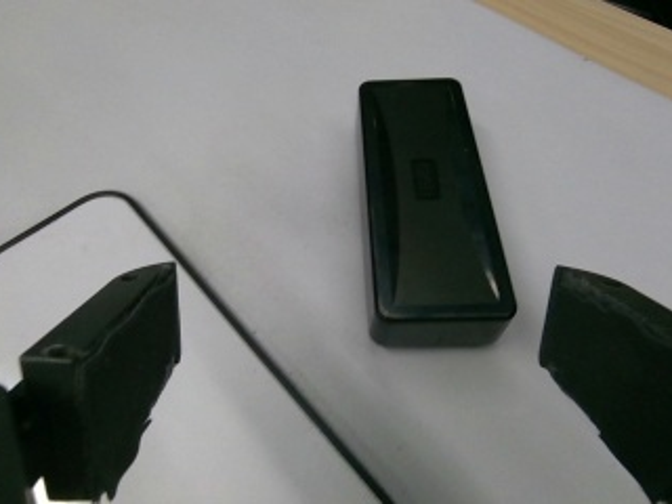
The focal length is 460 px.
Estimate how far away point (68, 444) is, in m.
0.063
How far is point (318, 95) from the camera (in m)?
0.256
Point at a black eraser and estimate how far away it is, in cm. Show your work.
Location: (435, 215)
Endpoints: (368, 208), (487, 198)
Apparent size = √((487 − 368)² + (208 − 198)²) = 119 px
Physical size ≈ 4.7 cm
Distance from the camera = focal length × physical size ÷ apparent size = 460 × 4.7 ÷ 119 = 18.2 cm
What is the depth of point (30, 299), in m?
0.193
